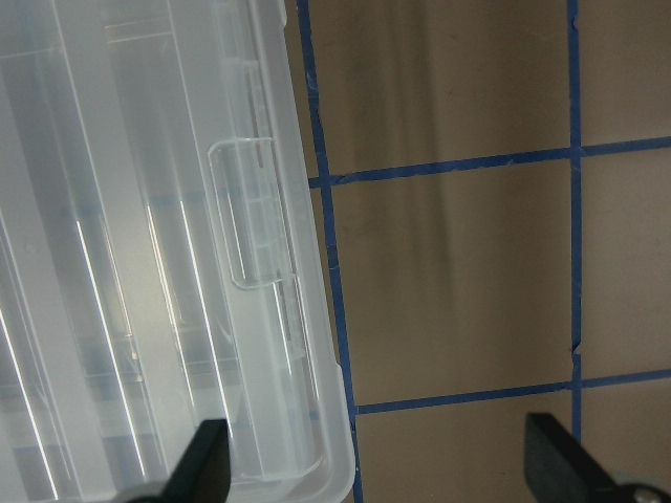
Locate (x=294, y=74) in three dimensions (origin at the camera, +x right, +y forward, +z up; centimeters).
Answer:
(-3.9, 43.7, 15.8)

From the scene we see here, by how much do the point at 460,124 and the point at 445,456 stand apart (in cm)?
34.6

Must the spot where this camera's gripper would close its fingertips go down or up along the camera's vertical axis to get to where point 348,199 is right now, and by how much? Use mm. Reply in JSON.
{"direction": "up", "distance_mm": 107}

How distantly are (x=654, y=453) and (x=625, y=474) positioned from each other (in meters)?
0.040

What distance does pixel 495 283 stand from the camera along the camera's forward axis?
48.3 centimetres

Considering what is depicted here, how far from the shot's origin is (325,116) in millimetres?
445

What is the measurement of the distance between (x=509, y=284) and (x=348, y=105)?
0.767 feet

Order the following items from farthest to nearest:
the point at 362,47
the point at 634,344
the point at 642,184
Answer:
the point at 634,344, the point at 642,184, the point at 362,47

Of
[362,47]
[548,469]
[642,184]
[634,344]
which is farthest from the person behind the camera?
[634,344]

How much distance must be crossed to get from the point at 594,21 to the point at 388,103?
0.197 metres

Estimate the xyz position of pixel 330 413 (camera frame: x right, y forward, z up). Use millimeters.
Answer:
(-4, 307, -102)

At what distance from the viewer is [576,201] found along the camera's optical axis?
18.40 inches

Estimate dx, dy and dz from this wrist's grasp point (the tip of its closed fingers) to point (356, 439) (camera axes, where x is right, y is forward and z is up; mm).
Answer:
(9, 358, -142)

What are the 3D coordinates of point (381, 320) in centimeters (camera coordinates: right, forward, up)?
(4.3, 48.8, -6.9)

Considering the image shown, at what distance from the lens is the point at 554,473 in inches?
4.94

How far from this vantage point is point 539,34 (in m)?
0.434

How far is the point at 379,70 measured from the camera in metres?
0.437

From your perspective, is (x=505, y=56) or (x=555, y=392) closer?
(x=505, y=56)

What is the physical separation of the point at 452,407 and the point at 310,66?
0.367 metres

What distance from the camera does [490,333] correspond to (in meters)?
0.495

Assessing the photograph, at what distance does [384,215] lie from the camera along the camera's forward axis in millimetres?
466

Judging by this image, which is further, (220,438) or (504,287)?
(504,287)

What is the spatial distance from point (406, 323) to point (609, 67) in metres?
0.303

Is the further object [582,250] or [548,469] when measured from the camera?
[582,250]

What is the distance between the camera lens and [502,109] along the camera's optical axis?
448mm

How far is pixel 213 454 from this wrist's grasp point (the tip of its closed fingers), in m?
0.055

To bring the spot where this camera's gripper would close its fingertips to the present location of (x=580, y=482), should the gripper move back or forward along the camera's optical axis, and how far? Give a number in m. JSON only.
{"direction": "back", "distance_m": 0.049}
